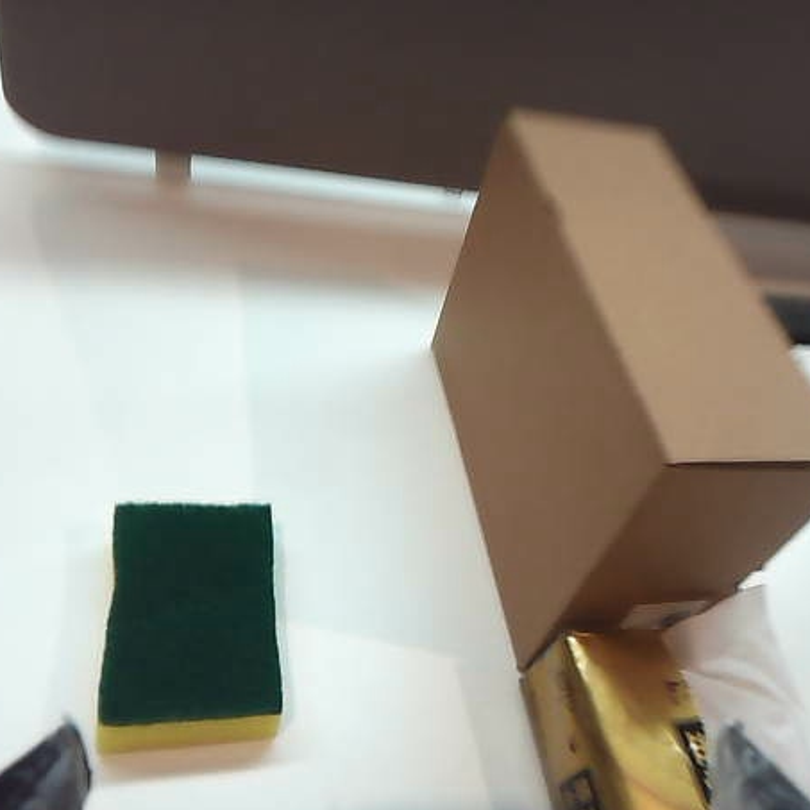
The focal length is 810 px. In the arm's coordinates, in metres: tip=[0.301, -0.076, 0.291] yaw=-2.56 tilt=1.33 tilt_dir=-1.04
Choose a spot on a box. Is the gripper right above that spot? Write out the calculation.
Box: pixel (632, 376)
Where the gripper would land: below the picture
Offset right in the picture ≈ 0.091 m
Offset up in the picture ≈ 0.201 m
Picture right, in the arm's axes = (cos(yaw), sin(yaw)) = (cos(-2.56), sin(-2.56)) = (-0.836, -0.549)
Picture up, in the arm's axes = (-sin(yaw), cos(yaw)) = (0.549, -0.836)
Move = offset right · picture right + offset up · picture up = 0.091 · (-0.836, -0.549) + 0.201 · (0.549, -0.836) = (0.034, -0.218) m
Goal = tip + move = (0.301, -0.076) + (0.034, -0.218) = (0.335, -0.294) m
Length of the move = √(0.034² + (-0.218)²) = 0.221 m
Lined up (within 0.02 m)? 0.221 ≥ 0.02, so no
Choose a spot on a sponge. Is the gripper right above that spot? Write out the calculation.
Sponge: pixel (190, 623)
Where the gripper would land: below the picture
Offset right in the picture ≈ -0.059 m
Offset up in the picture ≈ 0.151 m
Picture right, in the arm's axes = (cos(yaw), sin(yaw)) = (cos(-2.56), sin(-2.56)) = (-0.836, -0.549)
Picture up, in the arm's axes = (-sin(yaw), cos(yaw)) = (0.549, -0.836)
Move = offset right · picture right + offset up · picture up = -0.059 · (-0.836, -0.549) + 0.151 · (0.549, -0.836) = (0.132, -0.094) m
Goal = tip + move = (0.301, -0.076) + (0.132, -0.094) = (0.433, -0.170) m
Length of the move = √(0.132² + (-0.094)²) = 0.162 m
Lined up (within 0.02 m)? 0.162 ≥ 0.02, so no
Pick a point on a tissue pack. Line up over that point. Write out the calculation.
Tissue pack: pixel (624, 753)
Where the gripper would land: below the picture
Offset right in the picture ≈ 0.124 m
Offset up in the picture ≈ 0.111 m
Picture right, in the arm's axes = (cos(yaw), sin(yaw)) = (cos(-2.56), sin(-2.56)) = (-0.836, -0.549)
Picture up, in the arm's axes = (-sin(yaw), cos(yaw)) = (0.549, -0.836)
Move = offset right · picture right + offset up · picture up = 0.124 · (-0.836, -0.549) + 0.111 · (0.549, -0.836) = (-0.043, -0.161) m
Goal = tip + move = (0.301, -0.076) + (-0.043, -0.161) = (0.258, -0.237) m
Length of the move = √((-0.043)² + (-0.161)²) = 0.167 m
Lined up to begin with (within 0.02 m)? 0.167 ≥ 0.02, so no
